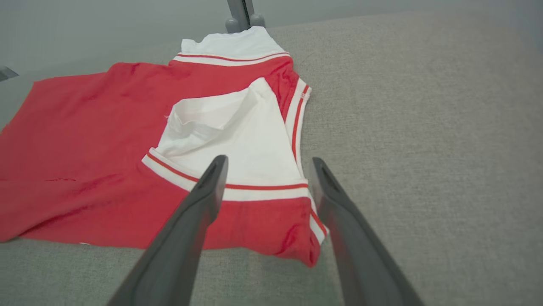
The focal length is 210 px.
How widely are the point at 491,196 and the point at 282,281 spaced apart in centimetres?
17.5

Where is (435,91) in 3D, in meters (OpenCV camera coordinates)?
(0.168, -0.060, 0.206)

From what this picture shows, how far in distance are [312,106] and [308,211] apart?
11.0cm

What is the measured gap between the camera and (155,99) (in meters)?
0.256

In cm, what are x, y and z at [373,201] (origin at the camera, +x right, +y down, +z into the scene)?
(8.2, 4.1, 16.5)

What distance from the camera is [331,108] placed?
0.693ft

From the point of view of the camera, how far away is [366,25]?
0.281 meters

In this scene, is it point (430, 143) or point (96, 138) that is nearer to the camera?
point (430, 143)

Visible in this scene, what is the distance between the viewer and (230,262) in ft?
0.523

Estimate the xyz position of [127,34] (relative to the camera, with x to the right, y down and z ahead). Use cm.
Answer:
(-42.8, -34.8, 60.5)

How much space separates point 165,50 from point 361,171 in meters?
0.350

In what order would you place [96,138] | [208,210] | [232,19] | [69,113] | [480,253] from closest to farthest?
[208,210], [480,253], [96,138], [69,113], [232,19]

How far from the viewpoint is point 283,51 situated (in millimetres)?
261

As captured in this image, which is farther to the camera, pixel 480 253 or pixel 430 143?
pixel 430 143

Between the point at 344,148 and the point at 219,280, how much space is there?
0.490ft

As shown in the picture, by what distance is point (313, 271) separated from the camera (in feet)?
0.491

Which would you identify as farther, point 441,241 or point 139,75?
point 139,75

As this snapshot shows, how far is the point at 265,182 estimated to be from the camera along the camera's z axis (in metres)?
0.175

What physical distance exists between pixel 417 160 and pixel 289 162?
109mm

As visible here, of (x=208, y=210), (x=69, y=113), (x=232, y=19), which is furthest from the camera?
(x=232, y=19)

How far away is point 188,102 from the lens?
21.3 centimetres

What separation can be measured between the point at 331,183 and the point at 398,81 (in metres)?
0.191

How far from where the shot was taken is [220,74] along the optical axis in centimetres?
26.1
